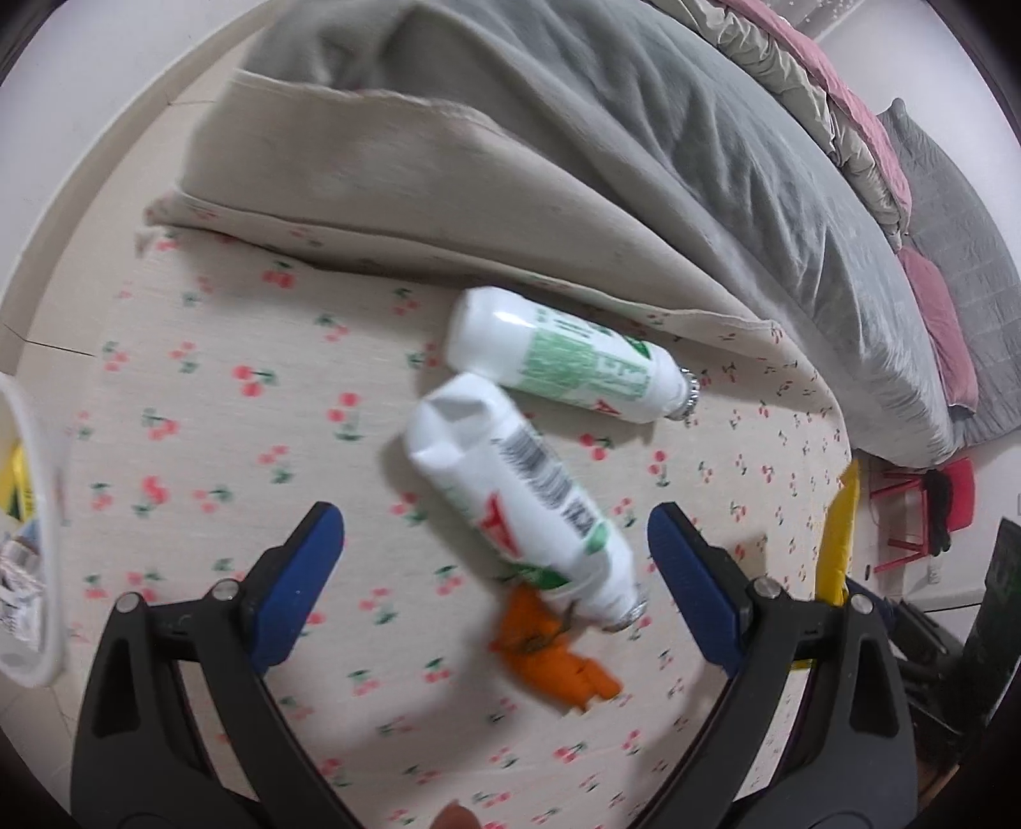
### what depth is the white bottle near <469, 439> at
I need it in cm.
12.7

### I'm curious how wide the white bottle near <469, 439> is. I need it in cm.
3.6

